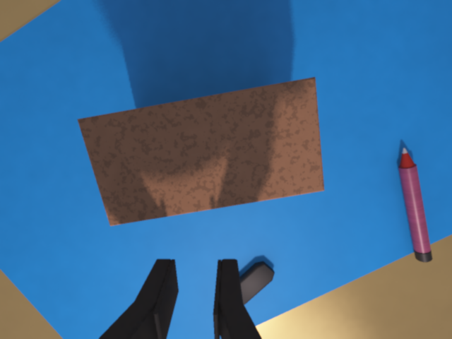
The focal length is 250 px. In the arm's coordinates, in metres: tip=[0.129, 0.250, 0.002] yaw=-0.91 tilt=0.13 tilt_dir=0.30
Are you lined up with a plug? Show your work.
Plug: pixel (255, 280)
Going straight down, the gripper lands at: (207, 210)
Offset right in the image ≈ 0.039 m
Offset up in the image ≈ -0.061 m
Image right, in the arm's axes = (cos(yaw), sin(yaw)) = (cos(-0.91), sin(-0.91)) = (0.614, -0.790)
Image up, in the arm's axes = (-sin(yaw), cos(yaw)) = (0.790, 0.614)
Move = offset right × image right + offset up × image up = 0.039 × (0.614, -0.790) + (-0.061) × (0.790, 0.614) = (-0.024, -0.068) m
New position = tip + move = (0.129, 0.250) + (-0.024, -0.068) = (0.105, 0.182) m
Distance to move = √((-0.024)² + (-0.068)²) = 0.072 m
Lined up (within 0.02 m)? 0.072 ≥ 0.02, so no
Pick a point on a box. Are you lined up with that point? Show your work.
Box: pixel (207, 152)
Going straight down, the gripper lands at: (207, 210)
Offset right in the image ≈ 0.007 m
Offset up in the image ≈ 0.061 m
Image right, in the arm's axes = (cos(yaw), sin(yaw)) = (cos(-0.91), sin(-0.91)) = (0.614, -0.790)
Image up, in the arm's axes = (-sin(yaw), cos(yaw)) = (0.790, 0.614)
Move = offset right × image right + offset up × image up = 0.007 × (0.614, -0.790) + 0.061 × (0.790, 0.614) = (0.052, 0.032) m
New position = tip + move = (0.129, 0.250) + (0.052, 0.032) = (0.181, 0.282) m
Distance to move = √(0.052² + 0.032²) = 0.061 m
Lined up (within 0.02 m)? 0.061 ≥ 0.02, so no
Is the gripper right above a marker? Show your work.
Marker: pixel (414, 207)
Going straight down, the gripper lands at: (207, 210)
Offset right in the image ≈ 0.163 m
Offset up in the image ≈ 0.003 m
Image right, in the arm's axes = (cos(yaw), sin(yaw)) = (cos(-0.91), sin(-0.91)) = (0.614, -0.790)
Image up, in the arm's axes = (-sin(yaw), cos(yaw)) = (0.790, 0.614)
Move = offset right × image right + offset up × image up = 0.163 × (0.614, -0.790) + 0.003 × (0.790, 0.614) = (0.102, -0.127) m
New position = tip + move = (0.129, 0.250) + (0.102, -0.127) = (0.231, 0.123) m
Distance to move = √(0.102² + (-0.127)²) = 0.163 m
Lined up (within 0.02 m)? 0.163 ≥ 0.02, so no
